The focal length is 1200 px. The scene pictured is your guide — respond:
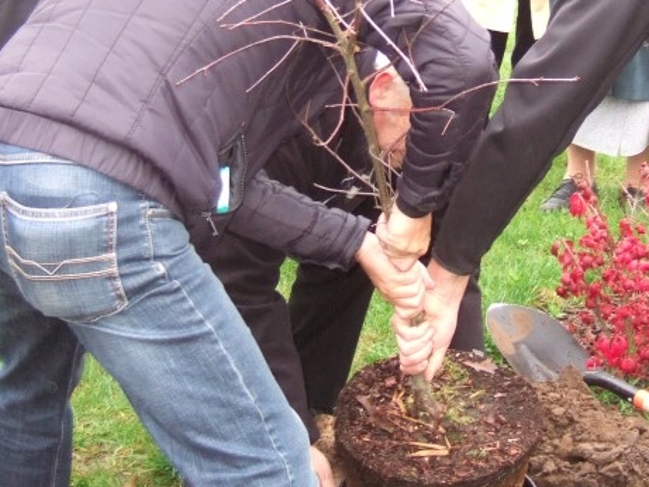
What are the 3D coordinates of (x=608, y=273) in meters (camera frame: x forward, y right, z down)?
(3.88, 0.93, 0.10)

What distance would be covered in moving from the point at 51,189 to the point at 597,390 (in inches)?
88.6

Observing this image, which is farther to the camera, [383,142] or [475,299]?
[475,299]

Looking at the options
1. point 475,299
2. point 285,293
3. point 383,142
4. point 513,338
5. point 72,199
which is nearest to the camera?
point 72,199

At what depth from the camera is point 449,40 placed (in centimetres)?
218

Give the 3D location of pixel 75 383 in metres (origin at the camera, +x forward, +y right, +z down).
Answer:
(2.72, -0.54, 0.31)

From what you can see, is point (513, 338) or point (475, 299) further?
point (513, 338)

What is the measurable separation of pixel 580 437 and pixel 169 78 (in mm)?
1790

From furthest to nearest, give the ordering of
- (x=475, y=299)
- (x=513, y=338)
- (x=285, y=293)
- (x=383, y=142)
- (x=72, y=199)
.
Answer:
(x=285, y=293) → (x=513, y=338) → (x=475, y=299) → (x=383, y=142) → (x=72, y=199)

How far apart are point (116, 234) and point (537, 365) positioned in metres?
2.16

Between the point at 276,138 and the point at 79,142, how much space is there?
1.89 feet

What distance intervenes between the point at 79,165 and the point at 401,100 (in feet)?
2.59

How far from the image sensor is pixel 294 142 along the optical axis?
2.94 meters

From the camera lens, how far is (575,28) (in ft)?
6.81

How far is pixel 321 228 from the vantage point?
2470 millimetres

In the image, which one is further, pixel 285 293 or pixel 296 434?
pixel 285 293

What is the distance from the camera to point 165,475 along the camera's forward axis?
11.4ft

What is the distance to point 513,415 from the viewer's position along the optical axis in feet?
8.65

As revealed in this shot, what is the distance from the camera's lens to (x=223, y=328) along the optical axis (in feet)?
6.71

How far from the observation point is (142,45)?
1.97 m

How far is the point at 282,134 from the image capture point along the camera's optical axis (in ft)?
7.98

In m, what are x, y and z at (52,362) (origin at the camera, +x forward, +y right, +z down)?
(2.62, -0.57, 0.25)

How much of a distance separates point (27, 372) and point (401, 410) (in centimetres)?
80
